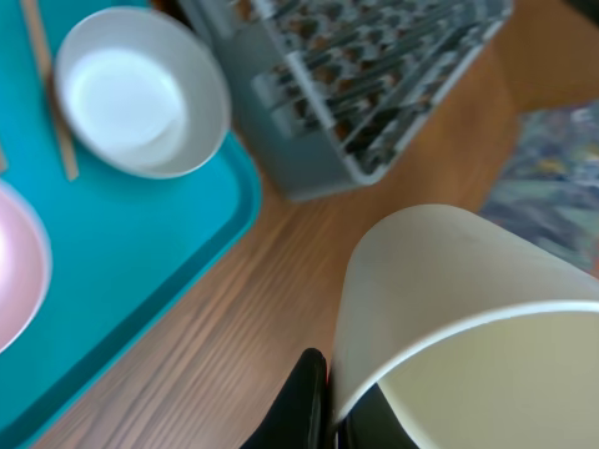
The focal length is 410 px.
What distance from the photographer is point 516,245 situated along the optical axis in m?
0.089

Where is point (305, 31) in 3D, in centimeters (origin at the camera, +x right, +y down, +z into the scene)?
(0.7, -21.2, 44.6)

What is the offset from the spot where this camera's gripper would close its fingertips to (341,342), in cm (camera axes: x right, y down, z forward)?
(0.2, -0.9, -1.0)

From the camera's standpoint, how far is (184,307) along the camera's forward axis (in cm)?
35.8

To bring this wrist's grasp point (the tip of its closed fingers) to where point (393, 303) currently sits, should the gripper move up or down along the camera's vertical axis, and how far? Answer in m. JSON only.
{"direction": "up", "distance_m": 0.019}

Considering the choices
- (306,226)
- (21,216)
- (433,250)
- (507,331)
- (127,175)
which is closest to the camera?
(433,250)

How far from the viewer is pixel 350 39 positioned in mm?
484

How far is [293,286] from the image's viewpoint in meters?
0.436

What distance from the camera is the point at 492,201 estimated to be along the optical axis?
103.7 cm

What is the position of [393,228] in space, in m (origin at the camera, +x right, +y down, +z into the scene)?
(0.028, 0.001, 0.120)

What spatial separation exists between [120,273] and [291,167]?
174 millimetres

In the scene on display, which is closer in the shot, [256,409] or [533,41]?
[256,409]

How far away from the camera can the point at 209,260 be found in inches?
14.02

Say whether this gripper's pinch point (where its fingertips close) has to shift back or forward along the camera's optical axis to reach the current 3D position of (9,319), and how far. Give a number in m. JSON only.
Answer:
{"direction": "forward", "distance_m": 0.157}

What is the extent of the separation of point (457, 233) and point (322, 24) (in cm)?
42.7

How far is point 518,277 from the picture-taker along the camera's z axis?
0.068 meters

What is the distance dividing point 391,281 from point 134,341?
27.7cm

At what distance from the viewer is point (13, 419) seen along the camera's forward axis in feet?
0.914

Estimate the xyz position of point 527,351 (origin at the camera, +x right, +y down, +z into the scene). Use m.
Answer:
(0.067, 0.038, 0.114)

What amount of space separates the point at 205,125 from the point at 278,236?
0.138 metres

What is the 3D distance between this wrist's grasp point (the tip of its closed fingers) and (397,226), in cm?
4.8

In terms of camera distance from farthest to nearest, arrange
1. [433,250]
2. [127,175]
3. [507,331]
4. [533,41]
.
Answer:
[533,41]
[127,175]
[507,331]
[433,250]

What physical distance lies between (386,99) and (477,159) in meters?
0.305

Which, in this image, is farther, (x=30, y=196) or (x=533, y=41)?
(x=533, y=41)

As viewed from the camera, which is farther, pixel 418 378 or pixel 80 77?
pixel 80 77

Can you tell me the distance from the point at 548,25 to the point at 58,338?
0.860 meters

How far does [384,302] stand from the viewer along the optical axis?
0.081 metres
